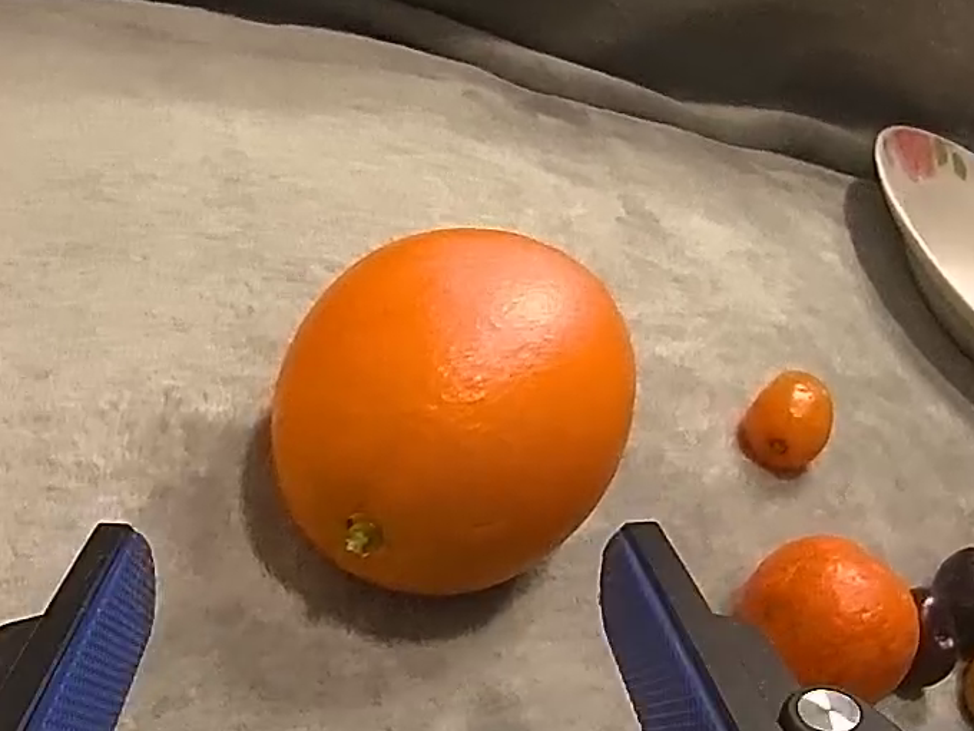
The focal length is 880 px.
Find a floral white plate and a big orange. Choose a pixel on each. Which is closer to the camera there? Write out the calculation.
Floral white plate: at (956, 208), depth ≈ 35.0 cm
Big orange: at (454, 396), depth ≈ 13.6 cm
Compare the depths: 13.6 < 35.0
Closer to the camera: big orange
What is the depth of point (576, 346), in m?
0.15
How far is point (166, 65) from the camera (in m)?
0.27
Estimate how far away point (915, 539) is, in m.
0.20
